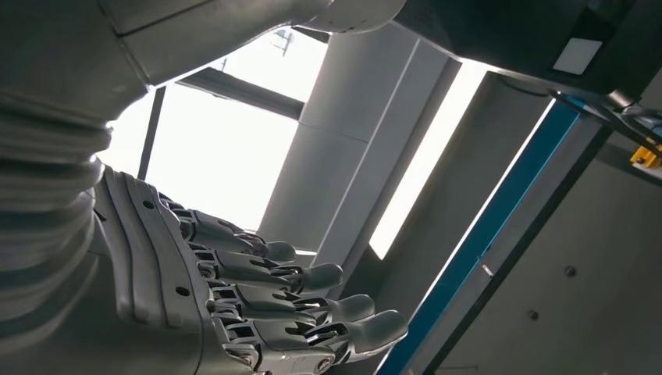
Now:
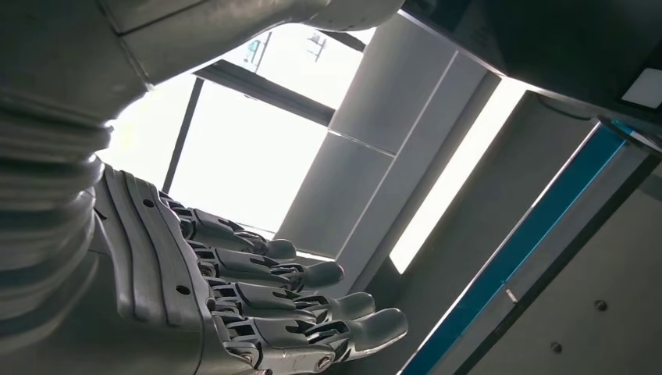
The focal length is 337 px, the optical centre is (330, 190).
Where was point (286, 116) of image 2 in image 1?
[256, 112]
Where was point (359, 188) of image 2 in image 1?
[335, 179]
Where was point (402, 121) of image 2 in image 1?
[372, 110]
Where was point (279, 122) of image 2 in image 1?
[250, 119]
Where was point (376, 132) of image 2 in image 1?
[348, 122]
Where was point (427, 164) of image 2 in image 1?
[400, 151]
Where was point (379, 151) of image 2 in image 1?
[352, 140]
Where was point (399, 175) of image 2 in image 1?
[373, 163]
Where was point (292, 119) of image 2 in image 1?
[262, 115]
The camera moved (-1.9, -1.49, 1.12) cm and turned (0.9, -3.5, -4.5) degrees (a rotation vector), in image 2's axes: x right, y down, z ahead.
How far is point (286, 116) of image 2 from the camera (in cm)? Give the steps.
Match in image 1: (256, 112)
Lens distortion: small
With the camera's turn undone = (256, 112) rotated by (-0.9, 3.5, 4.5) degrees = (284, 114)
Disparity in x = 284 - 286 = -2 px, too small to triangulate
Depth ~ 217.8 cm
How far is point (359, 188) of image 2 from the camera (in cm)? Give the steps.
Match in image 1: (335, 179)
Lens distortion: small
With the camera's turn undone = (335, 179) rotated by (-0.9, 3.5, 4.5) degrees = (356, 186)
Disparity in x = 356 - 359 = -3 px, too small to triangulate
Depth ~ 243.8 cm
